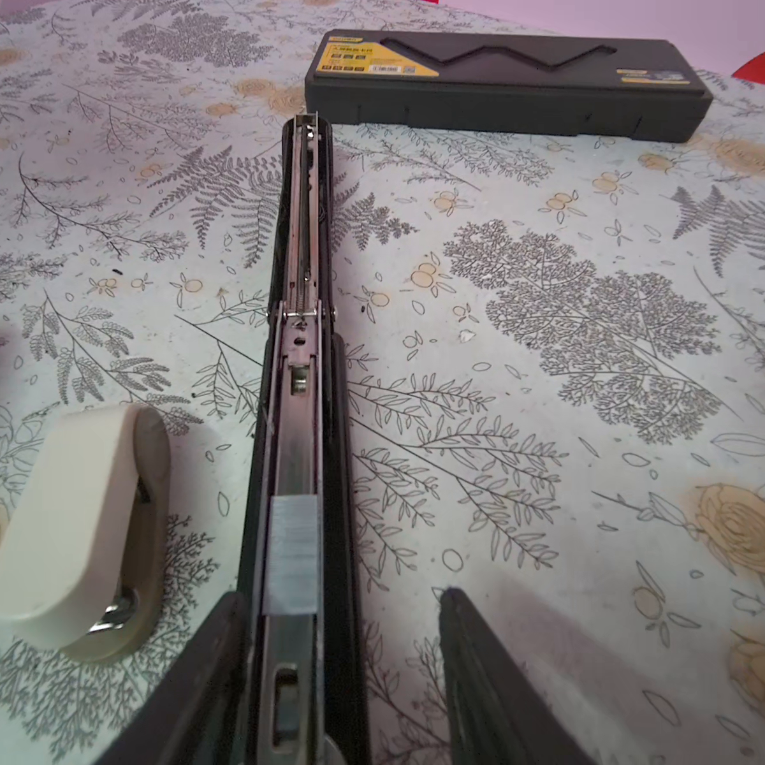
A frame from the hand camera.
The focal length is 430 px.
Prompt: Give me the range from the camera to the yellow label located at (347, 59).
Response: about 28.9 cm

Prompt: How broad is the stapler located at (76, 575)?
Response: about 4.0 cm

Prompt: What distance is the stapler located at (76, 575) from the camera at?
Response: about 9.4 cm

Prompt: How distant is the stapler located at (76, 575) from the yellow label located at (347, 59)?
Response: about 31.4 cm

